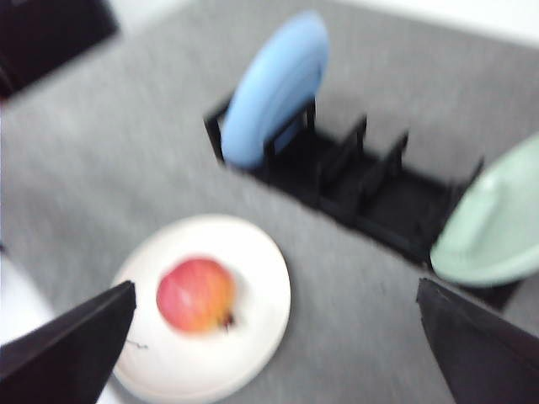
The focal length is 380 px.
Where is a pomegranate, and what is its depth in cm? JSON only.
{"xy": [195, 295], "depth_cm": 34.8}
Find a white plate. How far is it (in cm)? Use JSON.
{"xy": [257, 269], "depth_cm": 44.2}
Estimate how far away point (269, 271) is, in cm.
43.4
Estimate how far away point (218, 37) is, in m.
0.829
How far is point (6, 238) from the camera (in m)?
0.535
